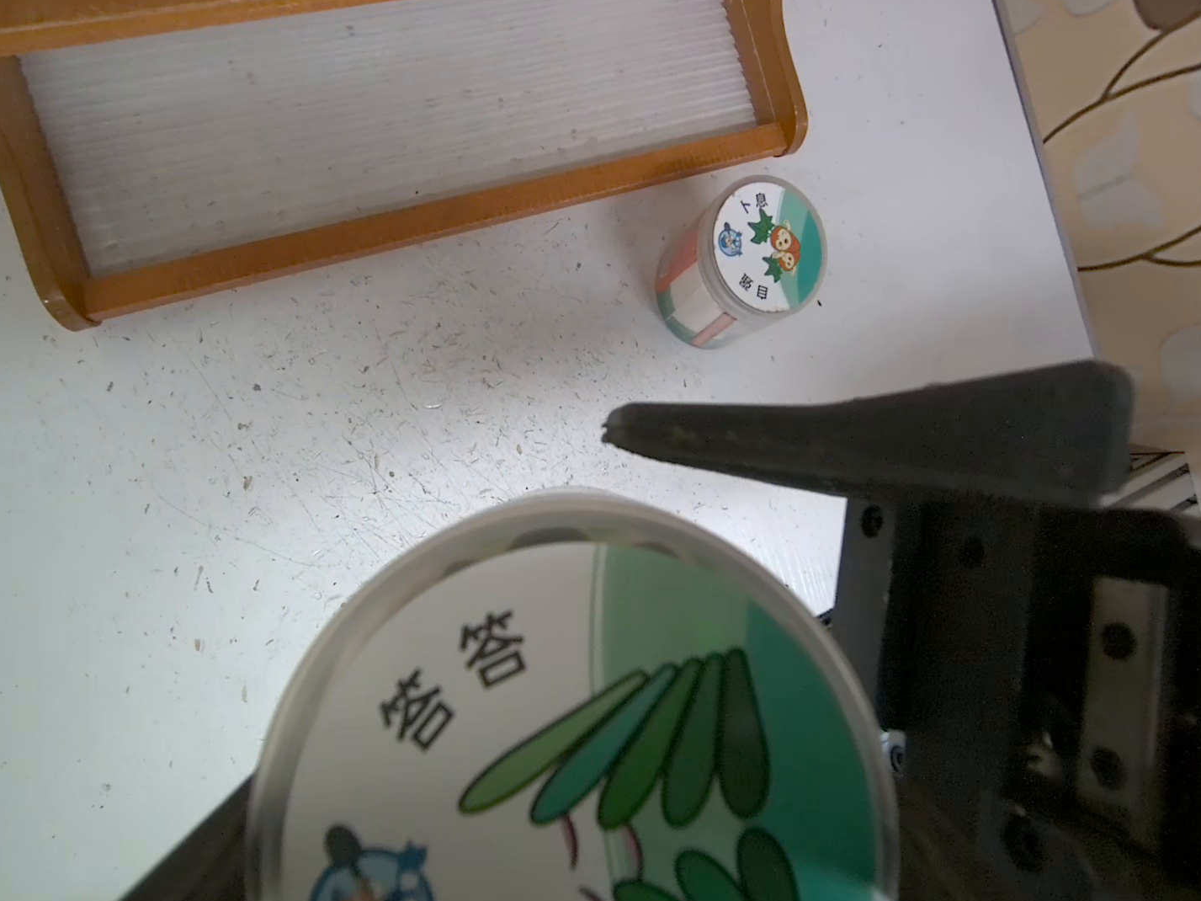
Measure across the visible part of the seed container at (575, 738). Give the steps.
True size ≈ 7.6 cm
Opposite edges: (271, 725), (876, 725)
Size in pixels = 876 − 271 = 605 px
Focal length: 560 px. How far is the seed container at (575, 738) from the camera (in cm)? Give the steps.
Distance = focal length × true size / size in pixels = 560 × 7.6 / 605 = 7.0 cm
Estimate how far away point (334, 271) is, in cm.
36.4
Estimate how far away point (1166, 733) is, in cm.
9.4
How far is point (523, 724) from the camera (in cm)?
6.8
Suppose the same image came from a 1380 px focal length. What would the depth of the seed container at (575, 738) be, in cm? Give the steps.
Distance = focal length × true size / size in pixels = 1380 × 7.6 / 605 = 17.3 cm
